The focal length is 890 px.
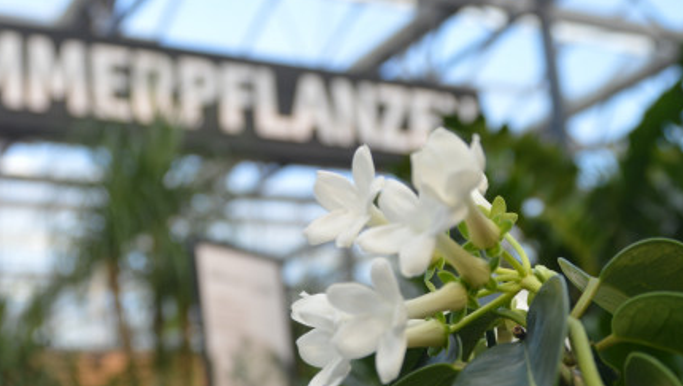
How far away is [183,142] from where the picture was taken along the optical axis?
4219 mm

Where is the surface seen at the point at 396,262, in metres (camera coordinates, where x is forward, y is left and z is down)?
(0.65, -0.04, 0.05)

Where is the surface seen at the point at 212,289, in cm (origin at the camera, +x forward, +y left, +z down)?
(231, 34, 25)

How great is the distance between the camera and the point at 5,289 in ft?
12.1

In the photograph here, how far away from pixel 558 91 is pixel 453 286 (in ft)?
18.9

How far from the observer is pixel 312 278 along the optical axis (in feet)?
15.1

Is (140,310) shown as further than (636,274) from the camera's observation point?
Yes

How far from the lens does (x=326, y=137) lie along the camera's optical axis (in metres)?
4.52

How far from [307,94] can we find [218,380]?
2575mm

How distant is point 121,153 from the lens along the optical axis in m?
3.94

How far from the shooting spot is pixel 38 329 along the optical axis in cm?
362

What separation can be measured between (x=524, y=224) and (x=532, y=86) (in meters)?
9.72

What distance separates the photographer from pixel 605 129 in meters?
11.5

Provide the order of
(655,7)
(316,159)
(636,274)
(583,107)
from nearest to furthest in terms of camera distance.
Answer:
(636,274) → (316,159) → (655,7) → (583,107)

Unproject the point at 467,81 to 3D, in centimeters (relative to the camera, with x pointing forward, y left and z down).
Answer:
(1018, -142, -125)

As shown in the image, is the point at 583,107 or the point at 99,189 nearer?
the point at 99,189

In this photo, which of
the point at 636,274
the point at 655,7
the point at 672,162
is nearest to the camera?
the point at 636,274

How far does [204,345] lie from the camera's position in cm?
224

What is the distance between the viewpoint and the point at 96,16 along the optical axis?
7333 millimetres

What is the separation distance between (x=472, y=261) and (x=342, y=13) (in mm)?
9102

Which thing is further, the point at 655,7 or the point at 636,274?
the point at 655,7

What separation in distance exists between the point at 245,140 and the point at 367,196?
393cm

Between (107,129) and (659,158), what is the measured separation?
2.42m
